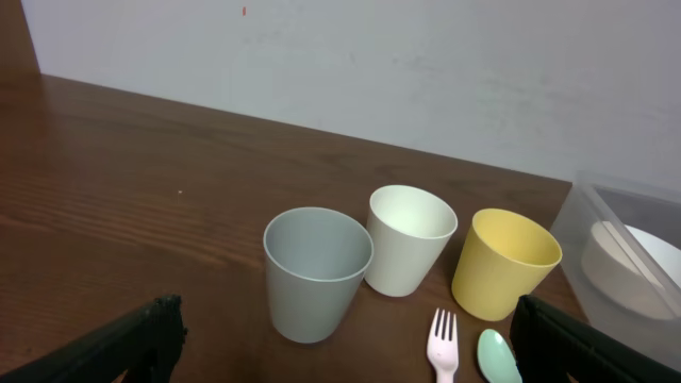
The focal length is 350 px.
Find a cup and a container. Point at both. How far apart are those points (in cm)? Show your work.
Cup: pixel (317, 243), depth ≈ 28.7 cm
Container: pixel (615, 229), depth ≈ 32.1 cm
Difference across the image ≈ 27.7 cm
Depth difference = 32.1 - 28.7 = 3.4 cm
Distance = √(difference across the image² + depth difference²) = √(27.7² + 3.4²) = 27.9 cm
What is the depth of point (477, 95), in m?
0.56
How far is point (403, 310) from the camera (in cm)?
31.2
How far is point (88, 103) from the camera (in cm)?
53.5
